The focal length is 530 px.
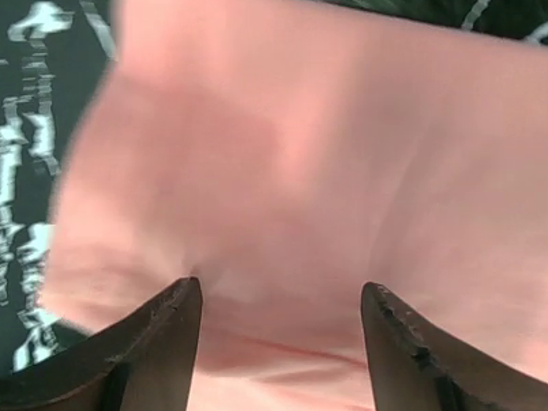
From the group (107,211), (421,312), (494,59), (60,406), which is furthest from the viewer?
(107,211)

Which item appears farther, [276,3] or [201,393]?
[201,393]

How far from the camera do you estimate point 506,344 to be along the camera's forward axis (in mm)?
148

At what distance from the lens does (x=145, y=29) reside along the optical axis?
0.159 metres

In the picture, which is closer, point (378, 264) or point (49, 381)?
point (49, 381)

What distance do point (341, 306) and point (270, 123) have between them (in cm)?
5.9

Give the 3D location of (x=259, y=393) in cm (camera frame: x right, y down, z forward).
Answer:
(-0.5, 6.2, 17.2)

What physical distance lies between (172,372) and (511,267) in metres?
0.093

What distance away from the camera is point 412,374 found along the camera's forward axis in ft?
0.299

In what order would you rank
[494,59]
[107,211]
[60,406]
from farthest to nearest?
[107,211]
[494,59]
[60,406]

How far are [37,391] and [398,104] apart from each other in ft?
0.353

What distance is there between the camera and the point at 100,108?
17.2cm

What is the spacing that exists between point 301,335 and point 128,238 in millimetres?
64

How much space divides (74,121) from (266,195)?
0.075 meters

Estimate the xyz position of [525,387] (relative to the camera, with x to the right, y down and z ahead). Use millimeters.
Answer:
(37, 27, 76)

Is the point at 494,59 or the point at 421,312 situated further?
the point at 421,312

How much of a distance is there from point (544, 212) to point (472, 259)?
0.022 m

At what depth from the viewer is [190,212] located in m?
0.165

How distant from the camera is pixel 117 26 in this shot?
165 millimetres

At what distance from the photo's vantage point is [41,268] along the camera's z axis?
0.209 m

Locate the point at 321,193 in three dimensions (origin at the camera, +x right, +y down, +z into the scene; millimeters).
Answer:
(13, -3, 152)

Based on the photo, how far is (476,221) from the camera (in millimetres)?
142

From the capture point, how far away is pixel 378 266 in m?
0.154
